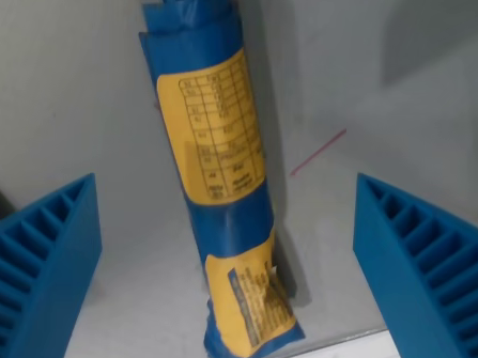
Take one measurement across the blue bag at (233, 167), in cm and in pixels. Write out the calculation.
True size ≈ 3.2 cm
Opposite edges: (179, 179), (264, 161)
Size in the image = √((264 − 179)² + (179 − 161)²) = 87 px
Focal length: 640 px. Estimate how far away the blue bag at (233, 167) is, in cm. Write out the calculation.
Distance = focal length × true size / size in the image = 640 × 3.2 / 87 = 23.5 cm
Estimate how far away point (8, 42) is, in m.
0.241
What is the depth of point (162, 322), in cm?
28.9
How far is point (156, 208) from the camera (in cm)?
26.8
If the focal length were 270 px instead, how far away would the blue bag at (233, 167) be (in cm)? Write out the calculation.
Distance = focal length × true size / size in the image = 270 × 3.2 / 87 = 9.9 cm
